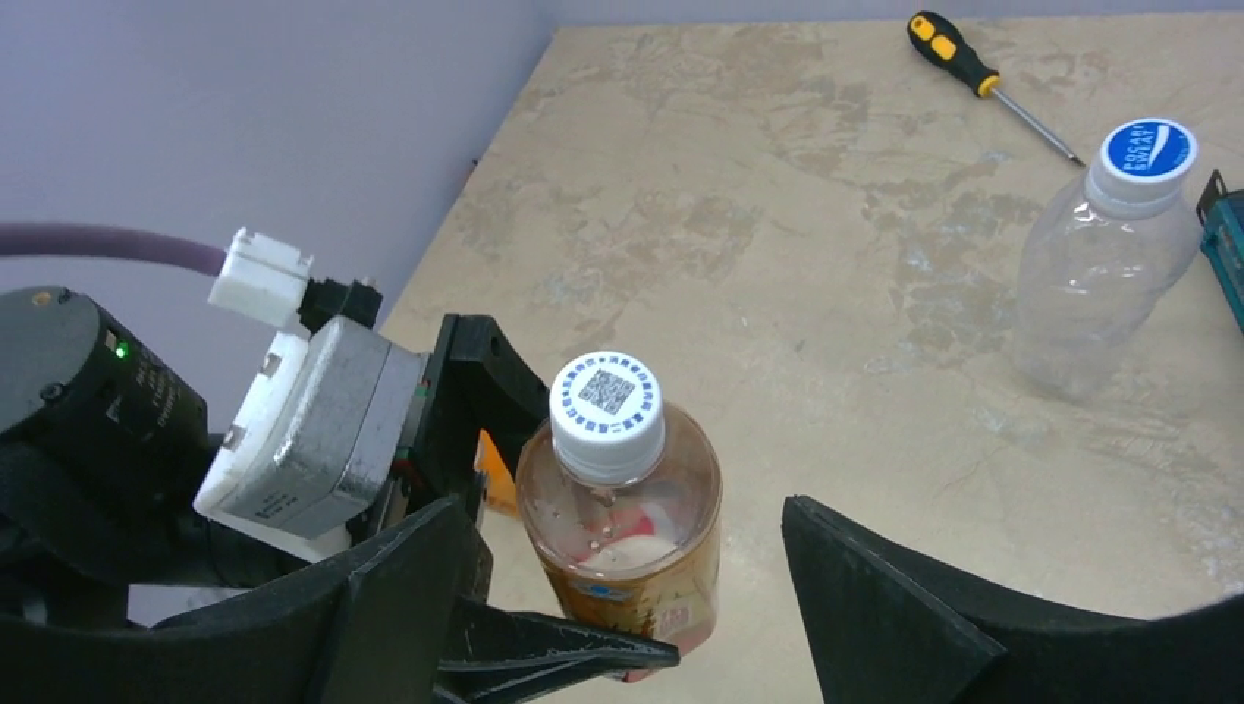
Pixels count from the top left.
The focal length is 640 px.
<question>If the robot must push one through a tight opening, which is the riskier choice, the amber-orange plastic bottle at (619,470) or the white cap at (606,411)?
A: the white cap
B: the amber-orange plastic bottle</question>
<answer>B</answer>
<question>In the sentence 'the white cap at (606,411) is ___ than the amber-orange plastic bottle at (619,470)', which word makes the sentence false, bigger or smaller?
A: bigger
B: smaller</question>
<answer>A</answer>
